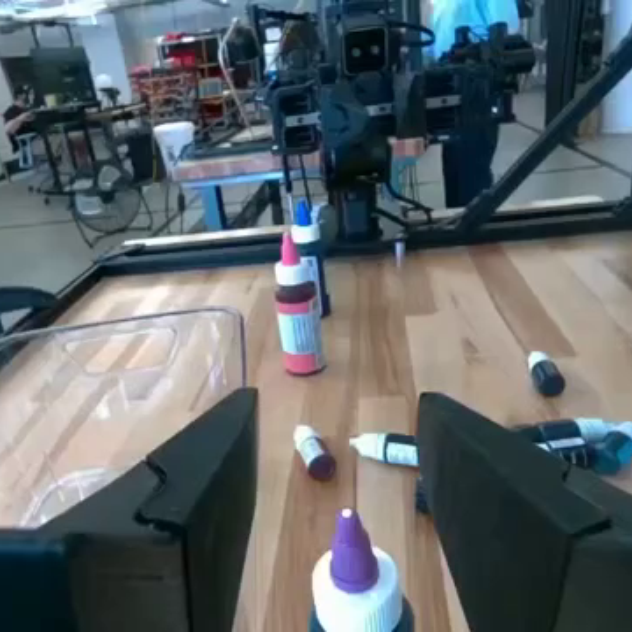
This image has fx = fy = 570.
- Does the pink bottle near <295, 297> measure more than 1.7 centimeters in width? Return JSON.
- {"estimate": true}
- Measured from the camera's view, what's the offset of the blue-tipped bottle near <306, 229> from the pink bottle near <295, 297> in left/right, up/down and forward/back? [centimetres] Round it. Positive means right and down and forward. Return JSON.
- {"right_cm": 1, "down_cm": -7, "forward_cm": 7}
